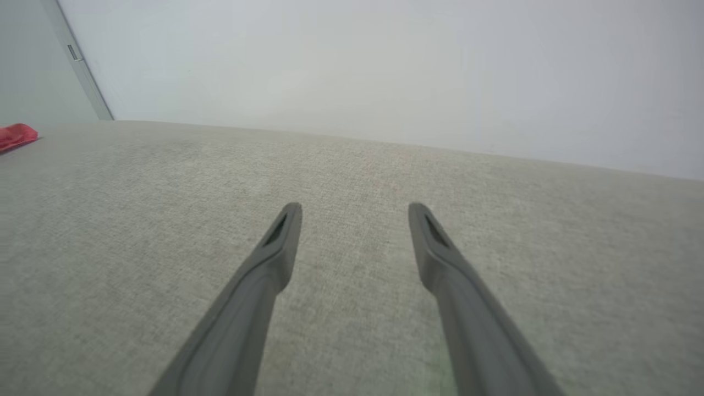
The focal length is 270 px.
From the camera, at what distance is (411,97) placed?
1.368 ft

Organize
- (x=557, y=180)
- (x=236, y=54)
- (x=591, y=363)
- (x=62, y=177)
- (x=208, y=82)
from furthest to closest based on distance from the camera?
(x=208, y=82) > (x=236, y=54) > (x=62, y=177) > (x=557, y=180) > (x=591, y=363)

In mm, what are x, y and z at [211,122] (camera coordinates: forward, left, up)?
(591, 308, 163)

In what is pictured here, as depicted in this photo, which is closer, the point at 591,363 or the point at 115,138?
the point at 591,363

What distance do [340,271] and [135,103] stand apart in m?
0.794

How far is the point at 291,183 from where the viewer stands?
0.203 m

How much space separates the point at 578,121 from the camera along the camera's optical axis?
13.96 inches

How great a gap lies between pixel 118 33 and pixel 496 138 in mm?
791

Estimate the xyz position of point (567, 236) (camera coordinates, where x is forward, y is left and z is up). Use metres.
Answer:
(0.144, -0.118, -0.022)

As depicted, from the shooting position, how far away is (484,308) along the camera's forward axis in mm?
65

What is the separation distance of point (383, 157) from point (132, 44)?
66.4 centimetres

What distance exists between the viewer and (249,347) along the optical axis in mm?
64

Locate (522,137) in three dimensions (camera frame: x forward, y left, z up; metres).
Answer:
(0.389, -0.251, 0.085)

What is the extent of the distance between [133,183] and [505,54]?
438 millimetres

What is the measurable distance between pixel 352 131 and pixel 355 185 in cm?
30.0

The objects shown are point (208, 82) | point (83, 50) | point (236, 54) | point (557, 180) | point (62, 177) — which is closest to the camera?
point (557, 180)

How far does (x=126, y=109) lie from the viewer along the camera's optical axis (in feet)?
2.224

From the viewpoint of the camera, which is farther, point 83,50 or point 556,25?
point 83,50

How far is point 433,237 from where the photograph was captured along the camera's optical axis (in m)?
0.089

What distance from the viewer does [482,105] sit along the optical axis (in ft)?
1.270

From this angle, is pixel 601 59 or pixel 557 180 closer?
pixel 557 180

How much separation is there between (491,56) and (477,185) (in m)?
0.258

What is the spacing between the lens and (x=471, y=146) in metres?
0.420
